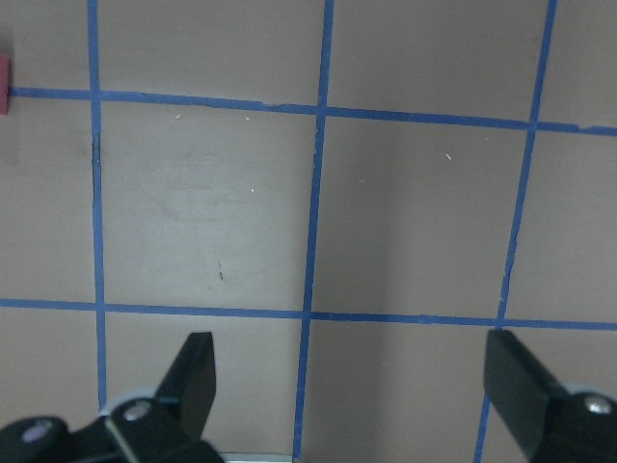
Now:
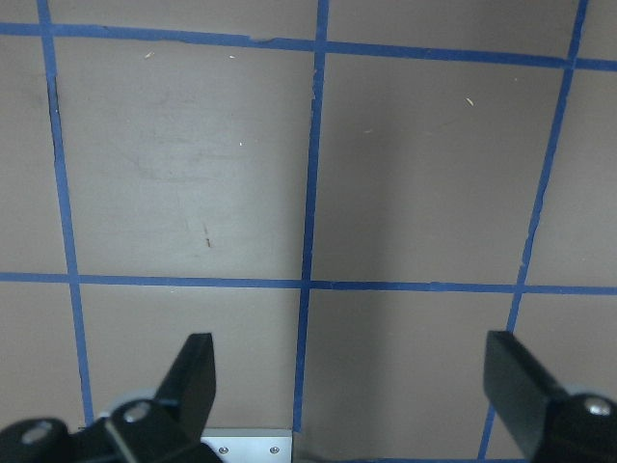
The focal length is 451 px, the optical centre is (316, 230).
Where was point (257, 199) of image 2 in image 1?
[265, 238]
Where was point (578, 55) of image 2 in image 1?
[539, 119]
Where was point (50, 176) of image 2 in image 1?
[88, 215]
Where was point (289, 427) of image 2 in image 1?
[289, 453]
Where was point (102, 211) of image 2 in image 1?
[130, 247]
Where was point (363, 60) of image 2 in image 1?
[357, 122]
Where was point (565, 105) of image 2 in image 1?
[530, 160]
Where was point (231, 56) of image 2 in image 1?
[247, 118]
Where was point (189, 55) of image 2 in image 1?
[212, 117]
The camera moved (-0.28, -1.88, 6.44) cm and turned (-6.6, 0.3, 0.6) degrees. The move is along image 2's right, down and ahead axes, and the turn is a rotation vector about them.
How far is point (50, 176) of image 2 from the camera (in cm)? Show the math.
Same point in image 1: (88, 215)
Lens distortion: small
Corrected for the turn = (88, 215) rotated by (6.6, -0.3, -0.6) degrees = (82, 165)
Parallax in x = 82 − 50 = 32 px
Pixels from centre = 82 − 316 = -234 px
Depth = (focal length × move right − pixels from centre × move ahead) ÷ parallax = (451 × (-0.28) − (-234) × 6.44) ÷ 32 = (-126.28 − (-1506.96)) ÷ 32 = 1380.68 ÷ 32 = 43.1 cm
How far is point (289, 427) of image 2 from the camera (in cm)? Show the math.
Same point in image 1: (289, 453)
Lens distortion: small
Corrected for the turn = (289, 453) rotated by (6.6, -0.3, -0.6) degrees = (290, 392)
Parallax in y = 392 − 427 = -35 px
Pixels from centre = 392 − 230 = 162 px
Depth = (focal length × move down − pixels from centre × move ahead) ÷ parallax = (451 × (-1.88) − 162 × 6.44) ÷ (-35) = (-847.88 − 1043.28) ÷ (-35) = -1891.16 ÷ (-35) = 54.0 cm
